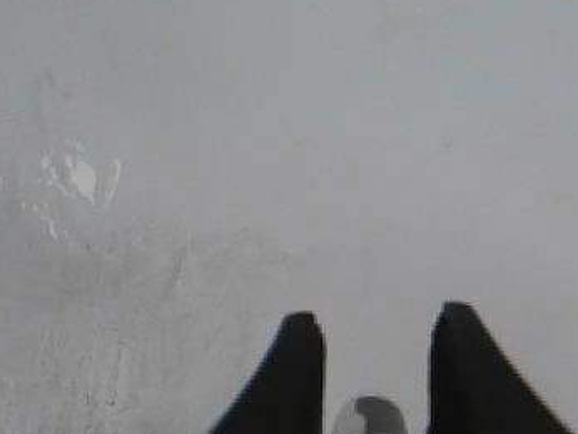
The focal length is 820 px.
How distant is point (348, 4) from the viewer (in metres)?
0.315

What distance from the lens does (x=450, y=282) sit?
0.867 feet

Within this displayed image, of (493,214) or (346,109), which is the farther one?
(346,109)

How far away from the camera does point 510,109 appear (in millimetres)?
281

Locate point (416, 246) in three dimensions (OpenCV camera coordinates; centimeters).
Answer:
(4.3, 1.0, 27.2)

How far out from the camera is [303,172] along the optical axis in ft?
0.957

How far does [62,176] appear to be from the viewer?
315mm

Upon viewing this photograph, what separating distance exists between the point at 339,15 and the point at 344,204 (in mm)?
80

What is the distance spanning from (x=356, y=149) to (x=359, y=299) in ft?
0.180

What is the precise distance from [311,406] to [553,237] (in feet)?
0.621

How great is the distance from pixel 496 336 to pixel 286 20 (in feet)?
0.481

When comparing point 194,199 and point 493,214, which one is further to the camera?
point 194,199

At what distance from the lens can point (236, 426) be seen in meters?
0.087

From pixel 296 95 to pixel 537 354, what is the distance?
12.7 centimetres

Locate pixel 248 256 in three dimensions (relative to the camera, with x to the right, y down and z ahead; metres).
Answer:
(-0.014, 0.013, 0.285)

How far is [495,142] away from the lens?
278mm

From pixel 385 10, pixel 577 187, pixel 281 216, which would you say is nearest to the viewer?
pixel 577 187

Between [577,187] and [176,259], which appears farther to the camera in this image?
[176,259]

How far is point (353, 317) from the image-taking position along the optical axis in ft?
0.881

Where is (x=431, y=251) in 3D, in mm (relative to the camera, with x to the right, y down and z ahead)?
(47, 11, 270)

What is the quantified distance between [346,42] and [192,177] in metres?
0.077

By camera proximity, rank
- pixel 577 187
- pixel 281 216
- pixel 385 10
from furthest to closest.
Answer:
pixel 385 10
pixel 281 216
pixel 577 187

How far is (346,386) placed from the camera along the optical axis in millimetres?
261
